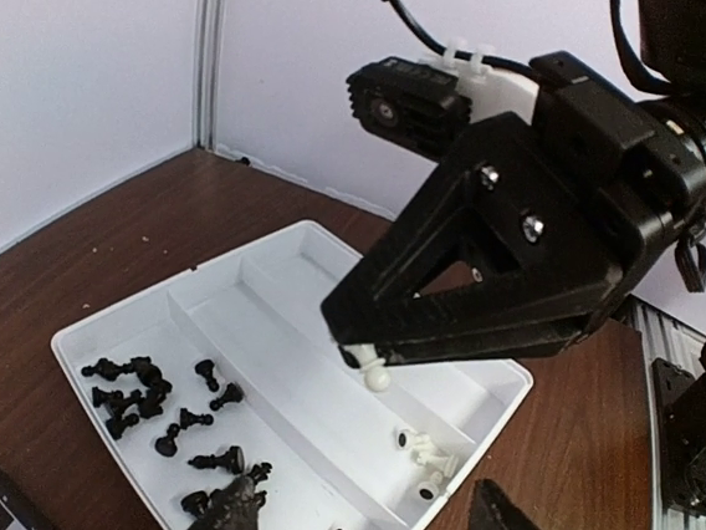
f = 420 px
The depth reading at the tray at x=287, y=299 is 38.7 cm.
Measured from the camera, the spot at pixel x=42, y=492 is 19.9 cm away.
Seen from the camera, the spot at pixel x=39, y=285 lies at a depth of 34.0 cm.
